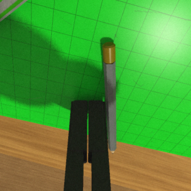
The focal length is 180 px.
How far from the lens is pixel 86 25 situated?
0.109 meters

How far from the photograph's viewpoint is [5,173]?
5.921 ft

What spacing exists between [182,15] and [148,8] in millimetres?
20

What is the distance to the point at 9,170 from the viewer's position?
1761 millimetres

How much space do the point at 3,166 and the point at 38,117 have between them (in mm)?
1900

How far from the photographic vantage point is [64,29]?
11.2 cm

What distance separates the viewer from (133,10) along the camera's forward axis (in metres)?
0.103

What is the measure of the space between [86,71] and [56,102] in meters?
0.043

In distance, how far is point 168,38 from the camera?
0.112m

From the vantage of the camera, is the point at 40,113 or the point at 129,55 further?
the point at 40,113

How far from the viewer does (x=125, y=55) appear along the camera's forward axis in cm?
12.1

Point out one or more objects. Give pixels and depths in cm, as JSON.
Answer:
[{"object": "pencil", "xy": [110, 92], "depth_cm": 13.2}]

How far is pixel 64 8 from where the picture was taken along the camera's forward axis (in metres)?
0.104

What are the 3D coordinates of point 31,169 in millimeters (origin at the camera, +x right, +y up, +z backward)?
(-634, -732, -1708)

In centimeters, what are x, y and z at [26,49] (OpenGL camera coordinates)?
(-4.9, 3.2, -12.2)

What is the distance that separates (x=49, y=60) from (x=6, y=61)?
0.034m
